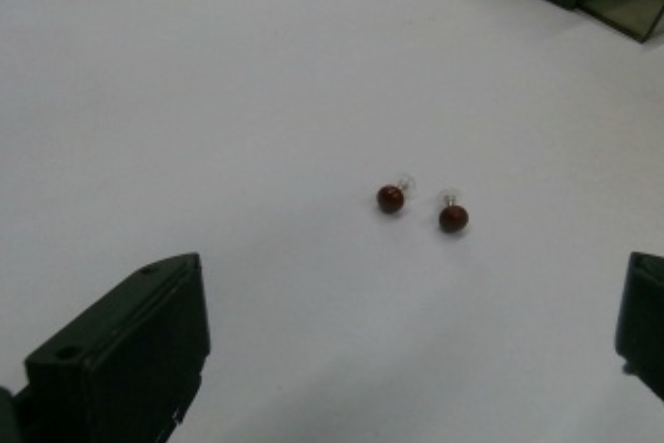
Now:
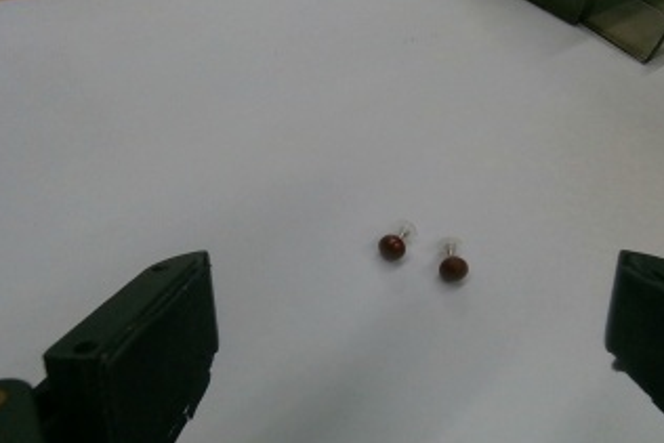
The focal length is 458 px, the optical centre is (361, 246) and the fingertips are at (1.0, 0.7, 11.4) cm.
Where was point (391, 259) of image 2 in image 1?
[390, 211]
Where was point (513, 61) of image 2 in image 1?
[511, 41]
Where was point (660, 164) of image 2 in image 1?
[662, 131]
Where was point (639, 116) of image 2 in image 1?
[639, 89]
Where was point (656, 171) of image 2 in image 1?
[658, 137]
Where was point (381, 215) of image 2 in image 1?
[379, 171]
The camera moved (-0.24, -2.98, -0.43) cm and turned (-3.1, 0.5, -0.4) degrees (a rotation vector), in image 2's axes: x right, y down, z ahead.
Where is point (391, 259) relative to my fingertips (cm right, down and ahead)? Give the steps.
Match in image 1: (390, 211)
Lens distortion: small
Corrected for the turn = (390, 211) rotated by (3.1, -0.5, 0.4) degrees = (386, 186)
Disparity in y = 186 − 259 = -73 px
Pixels from centre = 186 − 246 = -60 px
Depth = (focal length × move down − pixels from centre × move ahead) ÷ disparity = (458 × (-2.98) − (-60) × (-0.43)) ÷ (-73) = (-1364.84 − 25.8) ÷ (-73) = -1390.64 ÷ (-73) = 19.0 cm
Right of the camera = (x − centre x) × depth ÷ focal length = (391 − 361) × 19.0 ÷ 458 = 1.2 cm
Down from the camera = (y − centre y) × depth ÷ focal length = (259 − 246) × 19.0 ÷ 458 = 0.5 cm
From the fingertips = (right, down, depth) − fingertips = (1.2, 0.5, 19.0) − (1.0, 0.7, 11.4) = (0.2, -0.2, 7.6) cm
Between the fingers? no
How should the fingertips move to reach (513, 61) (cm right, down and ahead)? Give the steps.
Match in image 1: (511, 41)
Lens distortion: small
Corrected for the turn = (511, 41) rotated by (3.1, -0.5, 0.4) degrees = (512, 12)
Disparity in y = 12 − 61 = -49 px
Pixels from centre = 12 − 246 = -234 px
Depth = (focal length × move down − pixels from centre × move ahead) ÷ disparity = (458 × (-2.98) − (-234) × (-0.43)) ÷ (-49) = (-1364.84 − 100.62) ÷ (-49) = -1465.46 ÷ (-49) = 29.9 cm
Right of the camera = (x − centre x) × depth ÷ focal length = (513 − 361) × 29.9 ÷ 458 = 9.9 cm
Down from the camera = (y − centre y) × depth ÷ focal length = (61 − 246) × 29.9 ÷ 458 = -12.1 cm
From the fingertips = (right, down, depth) − fingertips = (9.9, -12.1, 29.9) − (1.0, 0.7, 11.4) = (8.9, -12.8, 18.5) cm
Between the fingers? no
